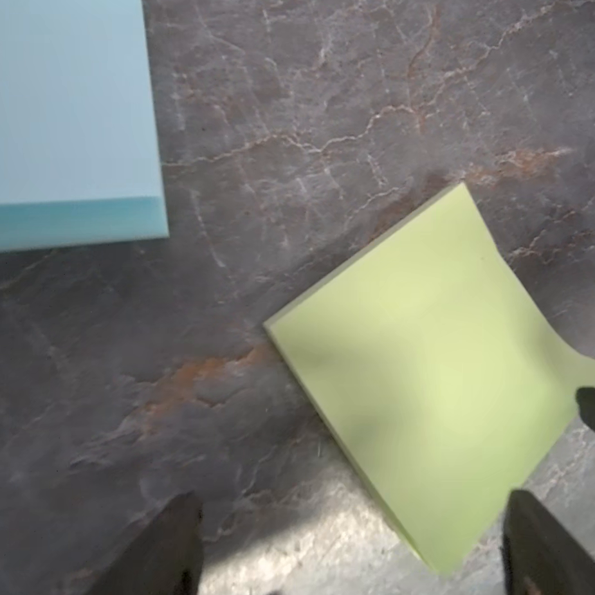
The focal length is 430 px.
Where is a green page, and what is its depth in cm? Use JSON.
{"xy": [439, 374], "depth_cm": 14.2}
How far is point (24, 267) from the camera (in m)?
0.11
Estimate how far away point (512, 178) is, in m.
0.16
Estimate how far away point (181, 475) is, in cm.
11.5
